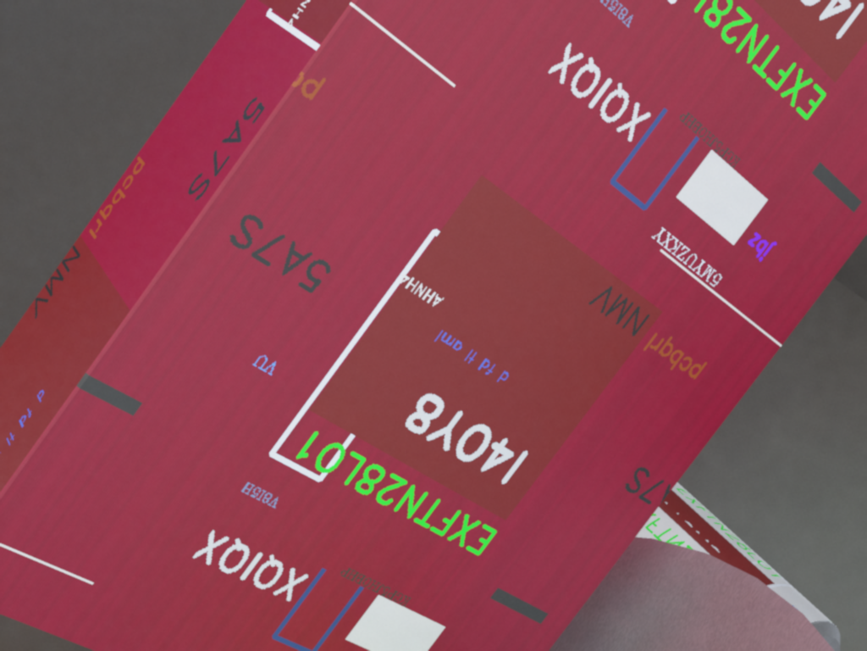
camera depth of the spot at (311, 314) = 15.8 inches.
real distance the spot at (311, 314) to the spot at (724, 542) = 11.5 inches.
depth reading for the spot at (310, 21) = 15.0 inches.
less depth (the spot at (317, 381) vs the spot at (724, 542)) = The spot at (317, 381).
distance from camera to the spot at (723, 486) = 28.6 inches.
the spot at (310, 21) ↔ the spot at (317, 381) distance = 3.9 inches.
depth to the spot at (795, 557) = 27.3 inches.
3D distance between the spot at (795, 557) and the spot at (723, 486) = 2.0 inches.
